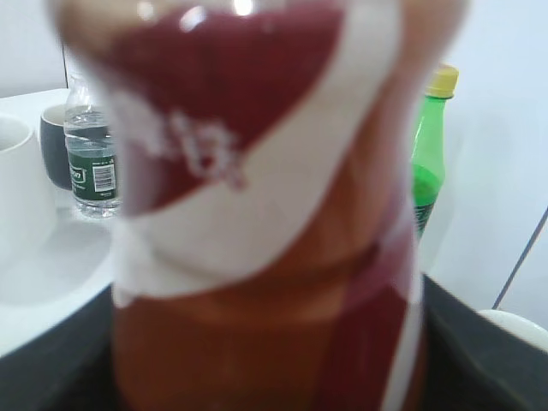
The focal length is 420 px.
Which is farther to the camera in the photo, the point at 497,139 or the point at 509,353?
the point at 497,139

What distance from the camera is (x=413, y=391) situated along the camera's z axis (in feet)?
0.291

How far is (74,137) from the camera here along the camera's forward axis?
0.424 metres

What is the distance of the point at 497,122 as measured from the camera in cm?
37.7

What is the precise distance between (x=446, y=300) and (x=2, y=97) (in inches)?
34.71

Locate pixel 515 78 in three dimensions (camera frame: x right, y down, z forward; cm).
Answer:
(20.1, -9.4, 35.7)

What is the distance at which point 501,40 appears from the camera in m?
0.355

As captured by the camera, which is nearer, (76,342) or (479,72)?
(76,342)

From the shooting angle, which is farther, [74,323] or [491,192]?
[491,192]

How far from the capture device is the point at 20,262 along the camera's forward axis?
0.422 meters

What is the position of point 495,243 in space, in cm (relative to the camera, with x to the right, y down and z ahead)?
(21.6, 5.3, 41.7)

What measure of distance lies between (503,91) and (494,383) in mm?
366

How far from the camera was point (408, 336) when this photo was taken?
91mm

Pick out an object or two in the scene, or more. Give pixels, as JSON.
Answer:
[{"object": "bottle", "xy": [265, 213]}]

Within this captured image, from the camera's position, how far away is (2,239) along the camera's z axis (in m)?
0.401

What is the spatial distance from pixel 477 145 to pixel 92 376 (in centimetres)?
40.0

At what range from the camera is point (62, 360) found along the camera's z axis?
0.069 meters
